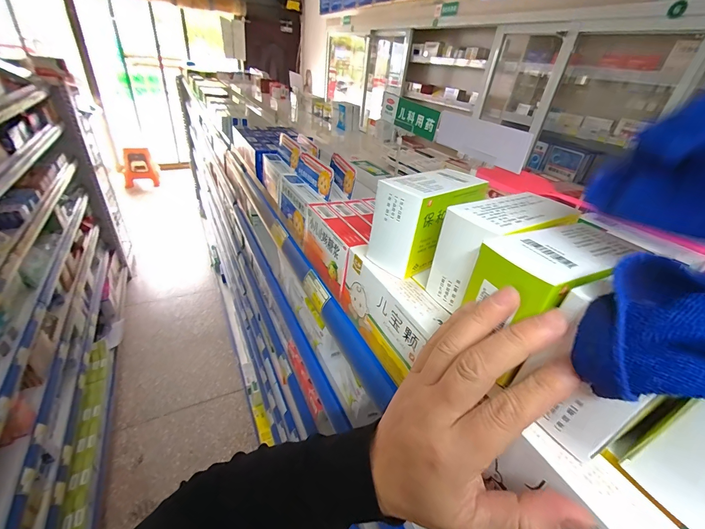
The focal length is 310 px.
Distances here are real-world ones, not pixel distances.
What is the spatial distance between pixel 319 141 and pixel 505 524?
1817 mm

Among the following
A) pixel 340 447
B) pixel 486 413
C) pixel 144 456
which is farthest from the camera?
pixel 144 456

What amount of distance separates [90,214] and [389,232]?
2.03 m

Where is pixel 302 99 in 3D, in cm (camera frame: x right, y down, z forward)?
(-31.1, -102.1, 194.3)

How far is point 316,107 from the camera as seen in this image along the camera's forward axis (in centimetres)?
176.1

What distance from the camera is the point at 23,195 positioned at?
3.640 ft

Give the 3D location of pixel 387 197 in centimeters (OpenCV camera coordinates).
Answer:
(3.3, -6.4, 30.0)

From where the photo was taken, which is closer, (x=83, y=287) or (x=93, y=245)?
(x=83, y=287)

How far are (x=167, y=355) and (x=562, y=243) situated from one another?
6.419 feet

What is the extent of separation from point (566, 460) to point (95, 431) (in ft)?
5.33

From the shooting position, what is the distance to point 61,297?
1273 mm

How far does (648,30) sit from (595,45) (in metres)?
0.17

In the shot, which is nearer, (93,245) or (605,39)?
(605,39)

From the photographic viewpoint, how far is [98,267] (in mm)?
1665

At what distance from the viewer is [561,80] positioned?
1.40m

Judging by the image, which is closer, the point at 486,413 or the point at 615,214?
the point at 486,413

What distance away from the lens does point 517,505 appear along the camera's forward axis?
0.17 metres

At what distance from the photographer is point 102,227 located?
5.977ft

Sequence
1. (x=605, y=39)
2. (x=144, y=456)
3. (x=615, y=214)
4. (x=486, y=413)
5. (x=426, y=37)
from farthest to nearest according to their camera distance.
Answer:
(x=426, y=37)
(x=144, y=456)
(x=605, y=39)
(x=615, y=214)
(x=486, y=413)

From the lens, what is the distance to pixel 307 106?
197.6 centimetres

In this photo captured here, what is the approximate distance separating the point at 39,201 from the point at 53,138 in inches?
25.69

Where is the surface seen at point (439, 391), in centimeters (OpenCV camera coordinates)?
(5.2, 7.7, 18.9)

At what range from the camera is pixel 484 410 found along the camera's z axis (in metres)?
0.17
